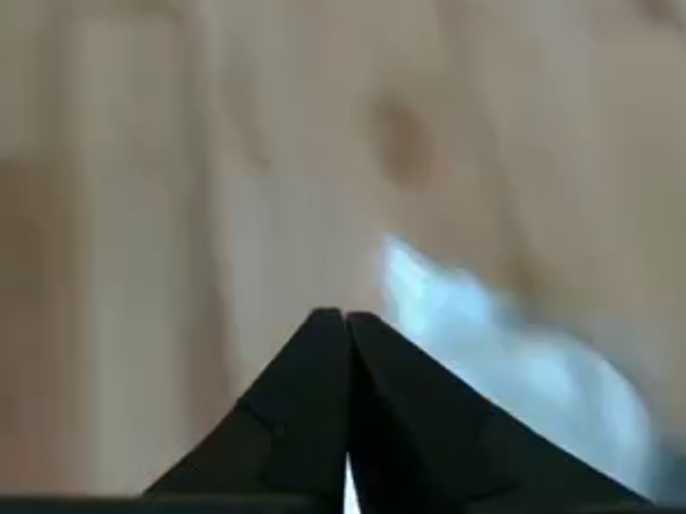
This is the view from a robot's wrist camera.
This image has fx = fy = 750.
Operator: distance camera point [499, 421]
Round it.
Robot: Approximately 7 cm.
Operator: How much distance lies between point [625, 466] and point [159, 60], point to point? Round it.
Robot: Approximately 20 cm.
Operator: Would you say point [60, 315] is behind point [237, 492], depth-wise, from the camera's view? Return a boolean.
Robot: True
Operator: How far from the camera would you say point [625, 466] is? Round it.
Robot: Approximately 22 cm.
Operator: Camera distance of point [538, 182]? Round it.
Robot: Approximately 26 cm.
Operator: what depth is point [439, 33] at
Round it.
Robot: Approximately 27 cm.
Operator: How much distance lies between point [538, 182] and point [237, 492], point to point? Round it.
Robot: Approximately 22 cm.
